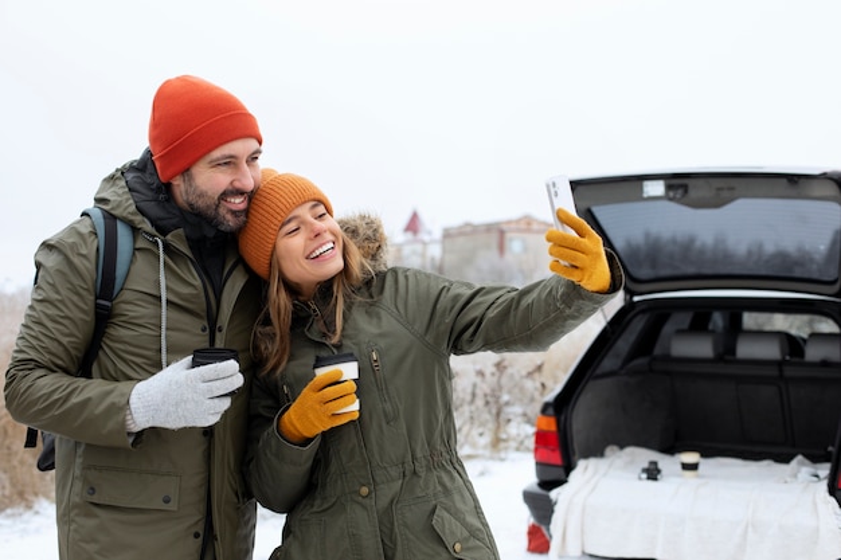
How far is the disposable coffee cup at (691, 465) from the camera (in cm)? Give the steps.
Opposite edges: (690, 451), (690, 477)
Physical size ≈ 12.4 cm
Size in the image = 477 - 451 = 26 px
Focal length ≈ 960 px
Depth = focal length * physical size / size in the image = 960 * 12.4 / 26 = 457.8 cm
